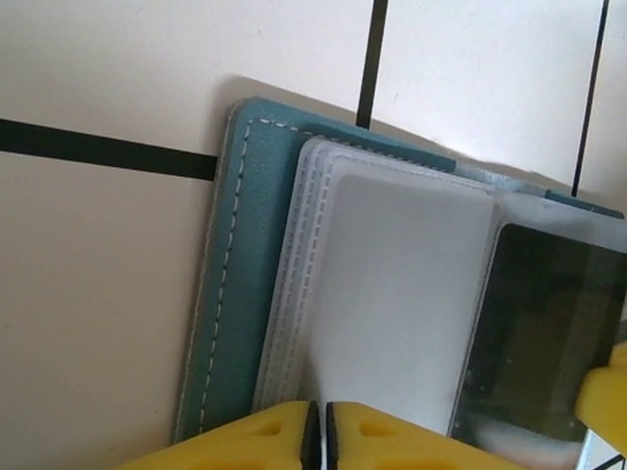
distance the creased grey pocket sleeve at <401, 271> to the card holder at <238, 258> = 34 millimeters
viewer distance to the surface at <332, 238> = 91 millimeters
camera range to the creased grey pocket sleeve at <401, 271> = 103 millimeters
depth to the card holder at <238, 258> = 86 millimeters
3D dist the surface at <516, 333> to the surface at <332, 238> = 66 millimeters
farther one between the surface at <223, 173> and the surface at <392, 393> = the surface at <392, 393>
